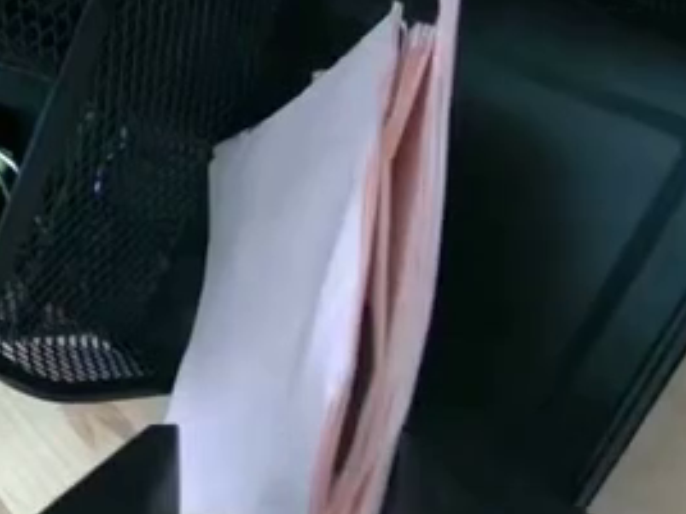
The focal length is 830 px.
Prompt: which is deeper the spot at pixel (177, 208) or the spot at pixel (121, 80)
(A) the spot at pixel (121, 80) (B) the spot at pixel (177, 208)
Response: (B)

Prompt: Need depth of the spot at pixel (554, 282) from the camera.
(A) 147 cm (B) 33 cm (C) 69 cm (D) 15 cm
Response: (D)

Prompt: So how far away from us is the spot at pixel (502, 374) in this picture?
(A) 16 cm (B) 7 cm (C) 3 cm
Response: (A)

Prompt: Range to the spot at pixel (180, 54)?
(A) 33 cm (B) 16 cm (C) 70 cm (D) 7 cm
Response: (B)

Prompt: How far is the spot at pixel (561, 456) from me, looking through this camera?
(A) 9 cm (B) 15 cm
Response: (B)

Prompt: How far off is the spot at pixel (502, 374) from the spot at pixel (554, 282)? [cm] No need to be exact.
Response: 2 cm.

